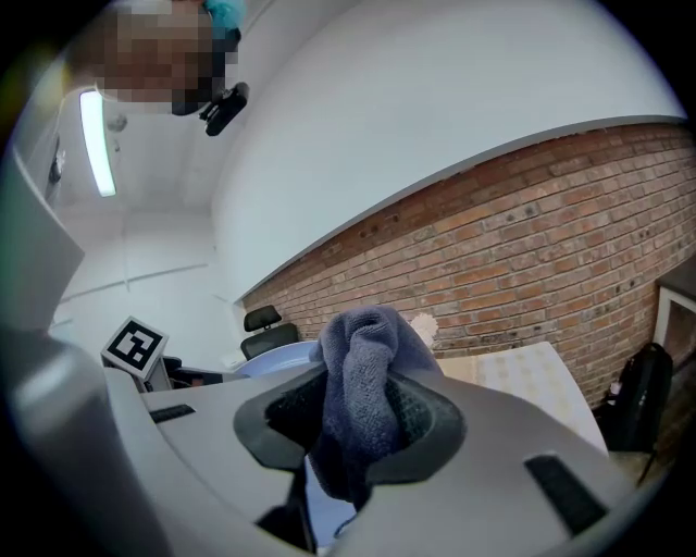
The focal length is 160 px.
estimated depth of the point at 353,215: 2.4 ft
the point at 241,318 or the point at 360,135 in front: The point at 360,135
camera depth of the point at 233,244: 5.9 ft
